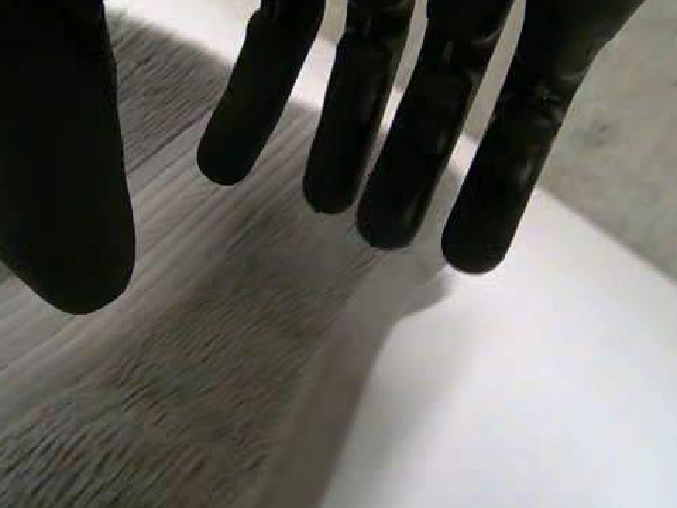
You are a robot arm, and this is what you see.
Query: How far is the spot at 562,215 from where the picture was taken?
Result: The depth is 54.1 cm.
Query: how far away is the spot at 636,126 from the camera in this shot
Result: Looks like 53.4 cm.
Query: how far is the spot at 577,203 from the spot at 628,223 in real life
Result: 4.9 cm
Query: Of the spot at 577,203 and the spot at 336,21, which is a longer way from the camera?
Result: The more distant is the spot at 336,21.
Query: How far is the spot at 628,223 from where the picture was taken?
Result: 55.3 cm or so.
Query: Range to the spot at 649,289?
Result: Somewhere near 48.5 cm.
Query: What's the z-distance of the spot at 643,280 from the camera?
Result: That's 49.8 cm.
